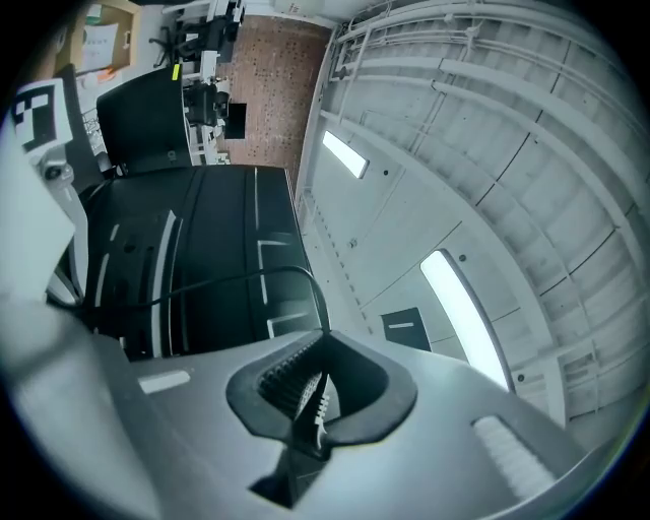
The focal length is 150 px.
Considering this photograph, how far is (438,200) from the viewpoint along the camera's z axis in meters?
1.004

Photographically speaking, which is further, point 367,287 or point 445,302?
point 367,287

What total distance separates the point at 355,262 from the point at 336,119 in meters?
2.166

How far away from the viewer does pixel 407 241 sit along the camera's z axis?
133.0cm

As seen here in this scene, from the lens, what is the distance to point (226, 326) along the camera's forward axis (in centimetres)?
19.8

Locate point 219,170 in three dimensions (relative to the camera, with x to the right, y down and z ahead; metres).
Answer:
(-0.296, -0.236, 0.327)

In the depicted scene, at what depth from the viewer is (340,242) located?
2503 mm

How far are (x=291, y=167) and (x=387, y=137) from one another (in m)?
2.350

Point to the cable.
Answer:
[235, 277]

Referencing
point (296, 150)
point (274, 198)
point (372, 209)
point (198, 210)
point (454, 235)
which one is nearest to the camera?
point (198, 210)

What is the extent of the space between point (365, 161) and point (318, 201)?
2062mm

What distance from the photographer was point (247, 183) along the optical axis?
343mm

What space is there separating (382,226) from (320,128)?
2.438 meters

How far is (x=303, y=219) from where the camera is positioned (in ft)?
12.683

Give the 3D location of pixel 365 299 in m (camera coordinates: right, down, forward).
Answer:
(0.496, 0.582, 2.037)

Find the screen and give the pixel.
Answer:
[145, 122]

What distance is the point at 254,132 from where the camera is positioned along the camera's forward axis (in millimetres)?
2182

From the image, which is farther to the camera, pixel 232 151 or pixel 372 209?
pixel 232 151

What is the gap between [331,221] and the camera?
271.6 centimetres
